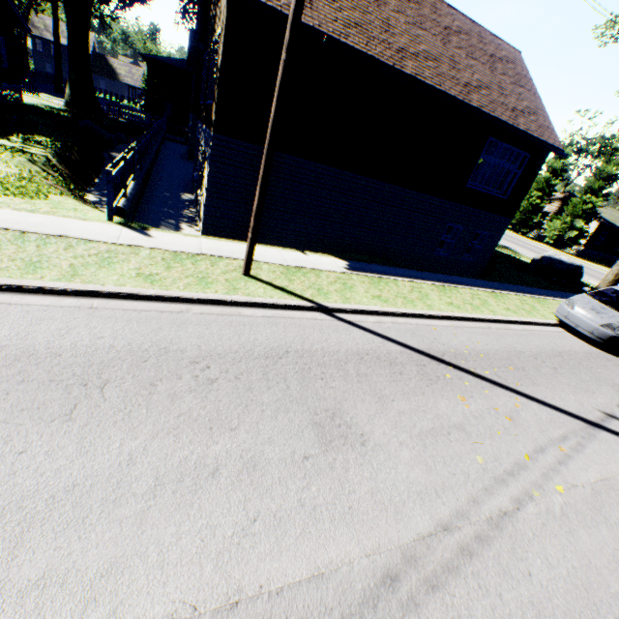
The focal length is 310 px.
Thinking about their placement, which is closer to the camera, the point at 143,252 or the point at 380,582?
the point at 380,582

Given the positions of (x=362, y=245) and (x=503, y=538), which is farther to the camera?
(x=362, y=245)

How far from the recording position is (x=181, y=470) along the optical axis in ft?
9.88

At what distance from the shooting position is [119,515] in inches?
101

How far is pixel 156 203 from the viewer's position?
13.6 meters

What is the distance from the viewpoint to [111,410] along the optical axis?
3365 millimetres

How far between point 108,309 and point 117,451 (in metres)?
2.63

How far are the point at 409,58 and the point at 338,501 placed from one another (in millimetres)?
13942

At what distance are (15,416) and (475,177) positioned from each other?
58268 millimetres

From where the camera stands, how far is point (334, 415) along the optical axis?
13.8ft

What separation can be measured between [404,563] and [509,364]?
5676mm

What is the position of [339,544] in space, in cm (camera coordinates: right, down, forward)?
(28, 215, 283)

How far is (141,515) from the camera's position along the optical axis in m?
2.61

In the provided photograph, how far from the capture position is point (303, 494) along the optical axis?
313 cm

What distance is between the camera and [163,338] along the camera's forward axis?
15.2 feet

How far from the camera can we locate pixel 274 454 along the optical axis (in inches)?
135

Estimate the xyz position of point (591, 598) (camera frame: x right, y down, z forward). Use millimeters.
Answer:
(2747, 2813, 3016)

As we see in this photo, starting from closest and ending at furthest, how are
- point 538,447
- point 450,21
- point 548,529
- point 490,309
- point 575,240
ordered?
point 548,529 < point 538,447 < point 490,309 < point 450,21 < point 575,240

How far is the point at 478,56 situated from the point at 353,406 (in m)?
17.5

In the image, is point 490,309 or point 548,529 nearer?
point 548,529

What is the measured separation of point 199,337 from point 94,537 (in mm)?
2814

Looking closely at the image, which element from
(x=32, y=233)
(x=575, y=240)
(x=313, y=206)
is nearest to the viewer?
(x=32, y=233)

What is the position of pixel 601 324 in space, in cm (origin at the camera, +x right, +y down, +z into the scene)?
(894, 46, 949)
